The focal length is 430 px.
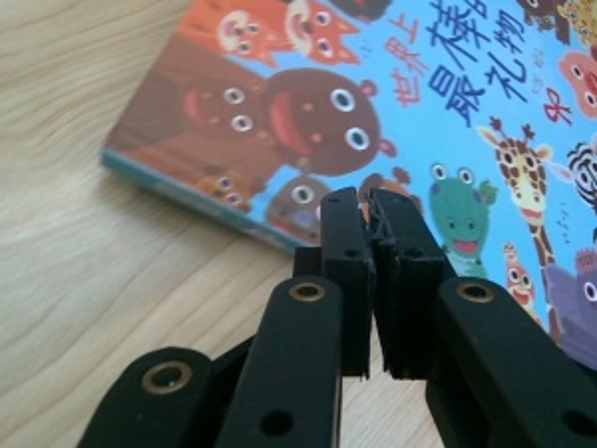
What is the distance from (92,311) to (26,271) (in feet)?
0.07

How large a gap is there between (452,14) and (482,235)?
0.12 metres

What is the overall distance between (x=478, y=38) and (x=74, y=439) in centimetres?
23.3

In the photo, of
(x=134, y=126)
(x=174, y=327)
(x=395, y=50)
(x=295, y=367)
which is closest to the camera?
(x=295, y=367)

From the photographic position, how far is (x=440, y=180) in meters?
0.17

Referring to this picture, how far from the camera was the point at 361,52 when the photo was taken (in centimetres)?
17.4

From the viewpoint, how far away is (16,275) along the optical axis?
118 millimetres

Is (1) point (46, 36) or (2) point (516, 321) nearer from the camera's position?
(2) point (516, 321)

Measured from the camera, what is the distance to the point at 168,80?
121 millimetres

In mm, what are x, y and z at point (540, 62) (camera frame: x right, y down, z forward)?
(135, -90, 233)

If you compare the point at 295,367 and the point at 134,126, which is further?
the point at 134,126

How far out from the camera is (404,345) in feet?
0.27

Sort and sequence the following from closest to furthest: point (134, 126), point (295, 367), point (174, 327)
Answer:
1. point (295, 367)
2. point (134, 126)
3. point (174, 327)

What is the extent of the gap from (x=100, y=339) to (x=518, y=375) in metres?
0.11

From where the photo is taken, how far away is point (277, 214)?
13.4 cm

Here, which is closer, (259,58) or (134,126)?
(134,126)

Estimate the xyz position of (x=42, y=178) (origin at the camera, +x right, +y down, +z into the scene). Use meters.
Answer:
(-0.074, -0.013, 0.128)

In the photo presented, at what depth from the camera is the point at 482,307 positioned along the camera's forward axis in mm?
67

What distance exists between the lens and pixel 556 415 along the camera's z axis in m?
0.05

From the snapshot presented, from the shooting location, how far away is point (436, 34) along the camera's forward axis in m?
0.20

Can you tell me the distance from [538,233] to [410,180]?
7.0cm

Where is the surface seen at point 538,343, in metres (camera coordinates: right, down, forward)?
(0.034, 0.017, 0.059)

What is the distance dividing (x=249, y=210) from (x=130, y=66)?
0.222ft
